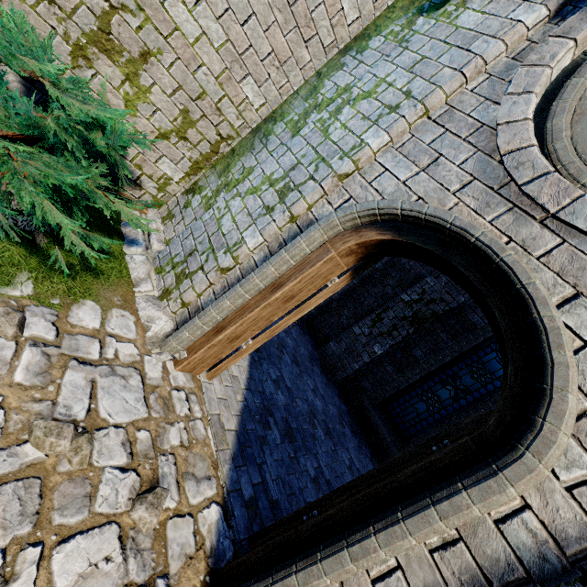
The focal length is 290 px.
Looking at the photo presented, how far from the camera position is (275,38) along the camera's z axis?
138 inches

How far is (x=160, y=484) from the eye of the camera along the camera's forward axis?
2.21 meters

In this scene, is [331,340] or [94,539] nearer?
[94,539]

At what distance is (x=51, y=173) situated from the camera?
206 cm

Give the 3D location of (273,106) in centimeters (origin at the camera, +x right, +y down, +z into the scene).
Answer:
(-27, -257, 404)

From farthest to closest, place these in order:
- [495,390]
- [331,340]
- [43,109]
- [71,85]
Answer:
[331,340] → [495,390] → [43,109] → [71,85]

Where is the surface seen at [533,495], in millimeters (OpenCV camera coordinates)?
(1202, 1013, 1471)

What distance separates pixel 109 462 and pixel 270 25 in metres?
4.60

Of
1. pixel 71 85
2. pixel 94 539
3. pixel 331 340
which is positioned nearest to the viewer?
pixel 94 539

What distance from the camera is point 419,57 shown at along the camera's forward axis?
2.81m

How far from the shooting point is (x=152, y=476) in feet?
7.22

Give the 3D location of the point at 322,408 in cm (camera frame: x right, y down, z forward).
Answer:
(58, 230, 586)

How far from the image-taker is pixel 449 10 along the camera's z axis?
9.34 ft

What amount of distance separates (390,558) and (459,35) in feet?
13.4

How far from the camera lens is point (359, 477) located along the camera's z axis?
2.30 m

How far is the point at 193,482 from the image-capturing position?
246 centimetres

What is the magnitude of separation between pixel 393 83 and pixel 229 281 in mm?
2519

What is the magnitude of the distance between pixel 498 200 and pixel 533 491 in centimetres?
178

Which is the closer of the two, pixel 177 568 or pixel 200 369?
pixel 177 568

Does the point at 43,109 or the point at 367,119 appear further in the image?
the point at 43,109

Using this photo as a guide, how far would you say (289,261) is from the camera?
2.72 m

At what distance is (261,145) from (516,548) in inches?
170

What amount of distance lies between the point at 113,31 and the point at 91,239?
84.1 inches
